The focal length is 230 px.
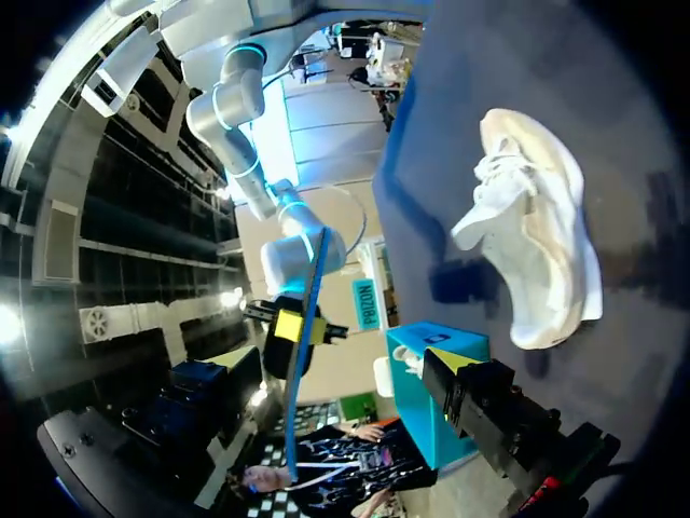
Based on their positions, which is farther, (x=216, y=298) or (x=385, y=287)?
(x=216, y=298)

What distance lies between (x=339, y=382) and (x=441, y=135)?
2659 millimetres

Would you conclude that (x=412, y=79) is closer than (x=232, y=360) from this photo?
No

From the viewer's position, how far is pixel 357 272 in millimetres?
2339

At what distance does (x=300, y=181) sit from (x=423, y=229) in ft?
6.063

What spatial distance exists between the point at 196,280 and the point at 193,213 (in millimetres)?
1778

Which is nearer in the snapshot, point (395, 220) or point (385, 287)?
point (395, 220)

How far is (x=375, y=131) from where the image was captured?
7.511 feet

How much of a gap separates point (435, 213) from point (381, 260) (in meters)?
1.570

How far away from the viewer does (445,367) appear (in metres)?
0.077

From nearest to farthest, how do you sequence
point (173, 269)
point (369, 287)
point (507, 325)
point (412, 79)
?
point (507, 325) < point (412, 79) < point (369, 287) < point (173, 269)

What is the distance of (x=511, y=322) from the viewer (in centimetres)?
29.8

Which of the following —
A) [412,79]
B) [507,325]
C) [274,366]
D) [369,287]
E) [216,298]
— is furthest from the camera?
[216,298]

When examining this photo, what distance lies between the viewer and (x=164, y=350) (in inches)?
139.86

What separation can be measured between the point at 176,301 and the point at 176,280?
1.655ft

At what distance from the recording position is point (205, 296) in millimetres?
5245

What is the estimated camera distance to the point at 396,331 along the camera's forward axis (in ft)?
2.167

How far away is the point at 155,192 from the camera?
3679 millimetres

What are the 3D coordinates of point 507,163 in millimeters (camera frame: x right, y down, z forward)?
(167, -103, 170)

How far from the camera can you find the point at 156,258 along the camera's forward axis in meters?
3.732

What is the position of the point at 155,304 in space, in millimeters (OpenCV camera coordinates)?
(-3951, 850, 3557)

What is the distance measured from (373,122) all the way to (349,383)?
3101mm

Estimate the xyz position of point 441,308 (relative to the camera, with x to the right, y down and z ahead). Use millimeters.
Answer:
(270, 119, 577)
